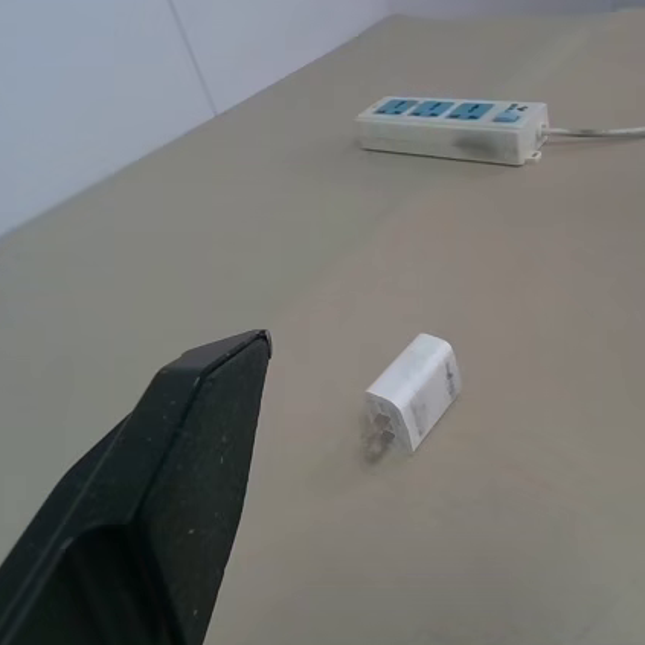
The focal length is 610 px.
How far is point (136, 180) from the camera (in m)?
0.65
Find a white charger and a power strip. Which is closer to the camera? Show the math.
White charger: pixel (418, 385), depth ≈ 26.9 cm
Power strip: pixel (476, 130), depth ≈ 48.5 cm
Depths: 26.9 < 48.5
Closer to the camera: white charger
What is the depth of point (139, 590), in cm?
6.3
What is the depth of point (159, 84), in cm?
69.2
